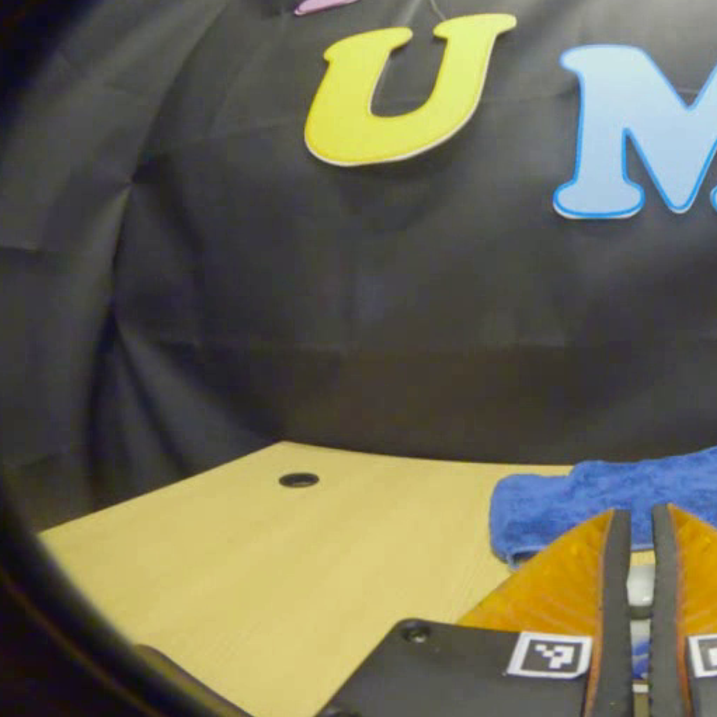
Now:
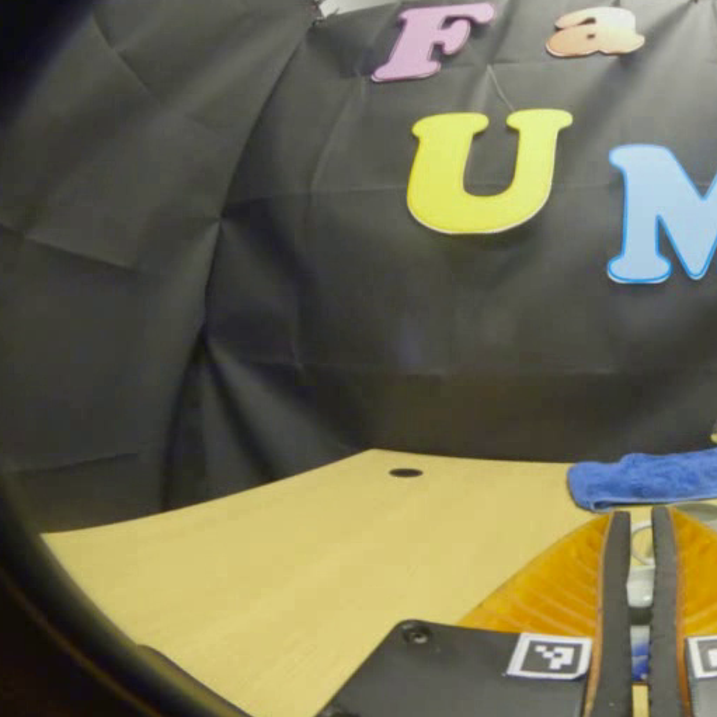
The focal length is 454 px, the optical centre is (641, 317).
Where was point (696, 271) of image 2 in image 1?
[679, 202]
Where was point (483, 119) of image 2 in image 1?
[406, 33]
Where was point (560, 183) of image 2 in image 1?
[494, 94]
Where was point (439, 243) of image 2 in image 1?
[340, 182]
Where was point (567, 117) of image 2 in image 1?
[510, 20]
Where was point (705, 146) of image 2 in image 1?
[691, 50]
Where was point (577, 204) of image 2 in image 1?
[516, 120]
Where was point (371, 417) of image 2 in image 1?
[276, 404]
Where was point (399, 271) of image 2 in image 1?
[295, 220]
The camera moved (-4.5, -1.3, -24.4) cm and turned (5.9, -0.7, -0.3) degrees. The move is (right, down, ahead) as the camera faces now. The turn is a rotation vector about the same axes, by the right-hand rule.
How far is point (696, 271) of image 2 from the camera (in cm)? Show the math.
Same point in image 1: (679, 202)
Lens distortion: too large to triangulate
Depth ≈ 87.1 cm
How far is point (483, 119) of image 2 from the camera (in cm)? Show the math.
Same point in image 1: (406, 33)
Lens distortion: too large to triangulate
Depth ≈ 85.1 cm
